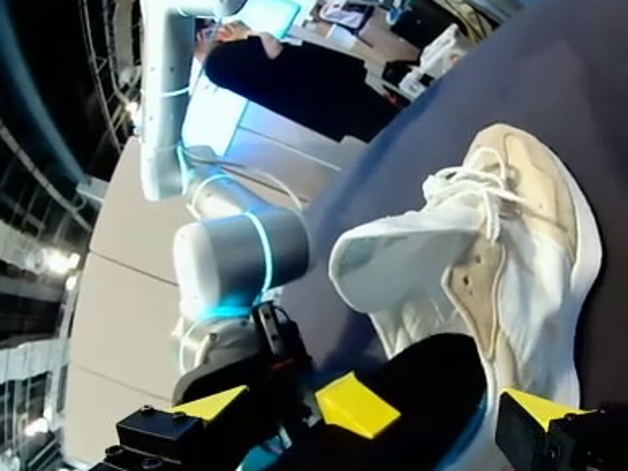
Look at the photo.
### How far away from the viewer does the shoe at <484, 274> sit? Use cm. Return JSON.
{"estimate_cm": 15.8}

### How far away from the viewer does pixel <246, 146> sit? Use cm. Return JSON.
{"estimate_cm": 209.9}

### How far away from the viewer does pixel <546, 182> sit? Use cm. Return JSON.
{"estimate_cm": 18.0}

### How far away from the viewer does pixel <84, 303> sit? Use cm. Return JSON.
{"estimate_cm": 190.7}

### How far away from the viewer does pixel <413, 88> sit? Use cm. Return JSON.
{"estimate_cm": 239.3}

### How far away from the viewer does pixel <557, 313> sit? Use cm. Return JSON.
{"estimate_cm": 14.7}

